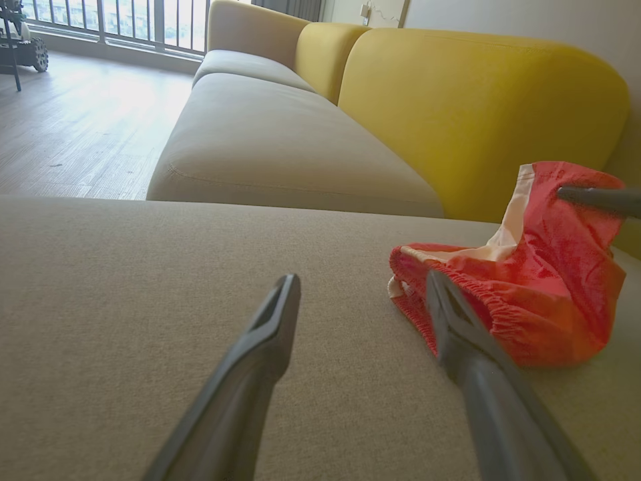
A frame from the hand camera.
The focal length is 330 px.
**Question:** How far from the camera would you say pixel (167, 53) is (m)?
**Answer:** 3.31

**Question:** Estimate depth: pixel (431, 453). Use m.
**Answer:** 0.17

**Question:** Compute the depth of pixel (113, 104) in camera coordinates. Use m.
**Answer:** 2.00

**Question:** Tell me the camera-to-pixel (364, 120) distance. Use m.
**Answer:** 1.25

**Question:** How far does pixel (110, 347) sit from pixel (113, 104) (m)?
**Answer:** 2.24

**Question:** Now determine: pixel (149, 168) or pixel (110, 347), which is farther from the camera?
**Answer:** pixel (149, 168)

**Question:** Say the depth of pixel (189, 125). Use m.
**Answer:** 0.73

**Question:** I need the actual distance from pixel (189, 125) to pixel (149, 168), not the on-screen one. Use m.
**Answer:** 0.73

